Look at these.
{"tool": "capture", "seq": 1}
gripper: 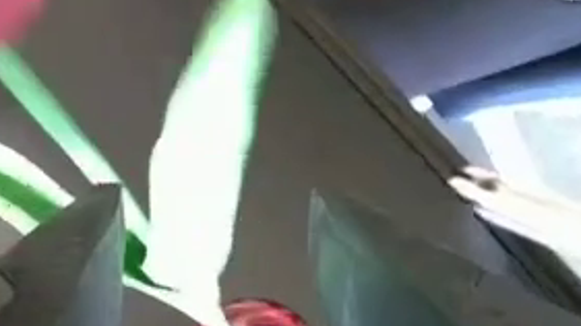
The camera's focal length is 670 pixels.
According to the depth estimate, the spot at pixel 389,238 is 8.9 cm from the camera.
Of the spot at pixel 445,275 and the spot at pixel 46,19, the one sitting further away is the spot at pixel 46,19.
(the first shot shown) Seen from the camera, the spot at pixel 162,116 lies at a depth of 39.8 cm.
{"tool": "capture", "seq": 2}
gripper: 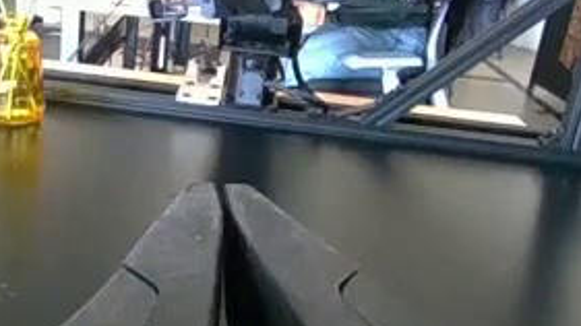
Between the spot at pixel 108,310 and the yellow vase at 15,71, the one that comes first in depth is the spot at pixel 108,310.
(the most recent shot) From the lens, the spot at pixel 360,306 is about 7.0 cm away.
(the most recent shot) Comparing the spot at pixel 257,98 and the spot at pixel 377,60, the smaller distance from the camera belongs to the spot at pixel 257,98.
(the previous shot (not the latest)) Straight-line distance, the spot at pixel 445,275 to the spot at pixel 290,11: 38.2 cm.
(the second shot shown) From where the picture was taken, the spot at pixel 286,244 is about 8.3 cm away.
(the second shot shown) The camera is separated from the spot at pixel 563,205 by 67.8 cm.
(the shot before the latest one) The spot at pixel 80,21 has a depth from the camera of 41.0 cm.
